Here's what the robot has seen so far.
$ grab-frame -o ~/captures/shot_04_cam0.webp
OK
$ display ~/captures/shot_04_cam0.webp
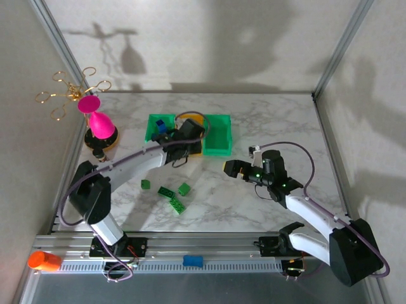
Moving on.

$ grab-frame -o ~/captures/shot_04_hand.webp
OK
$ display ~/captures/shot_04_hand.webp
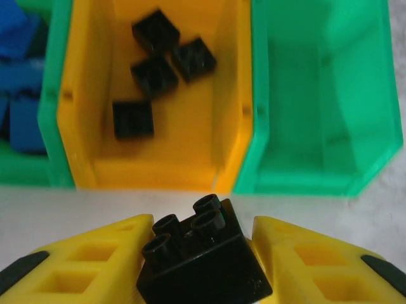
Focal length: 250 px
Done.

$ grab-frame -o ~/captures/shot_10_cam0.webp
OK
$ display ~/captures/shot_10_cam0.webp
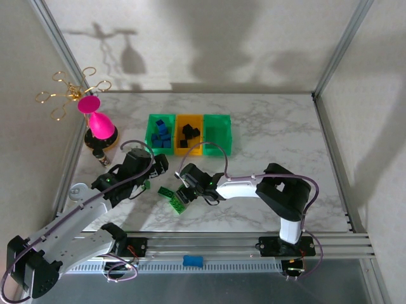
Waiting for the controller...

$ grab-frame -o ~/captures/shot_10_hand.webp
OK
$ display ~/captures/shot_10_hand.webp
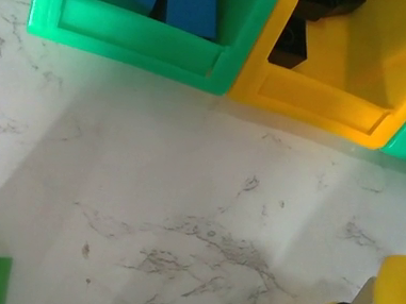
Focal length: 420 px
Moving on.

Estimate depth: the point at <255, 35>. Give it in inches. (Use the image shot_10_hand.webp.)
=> ~9.2 inches
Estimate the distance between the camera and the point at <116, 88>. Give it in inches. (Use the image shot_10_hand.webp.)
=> ~10.1 inches
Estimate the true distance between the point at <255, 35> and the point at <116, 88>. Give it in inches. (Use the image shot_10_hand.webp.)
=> ~3.5 inches
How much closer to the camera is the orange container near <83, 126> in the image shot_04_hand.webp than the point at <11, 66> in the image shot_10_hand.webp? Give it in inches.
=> 2.7 inches
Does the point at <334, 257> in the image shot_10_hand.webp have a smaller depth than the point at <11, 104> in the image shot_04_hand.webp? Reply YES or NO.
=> NO
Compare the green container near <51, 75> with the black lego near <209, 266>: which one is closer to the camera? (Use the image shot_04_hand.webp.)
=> the black lego
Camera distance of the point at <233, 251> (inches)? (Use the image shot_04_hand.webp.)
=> ~2.7 inches
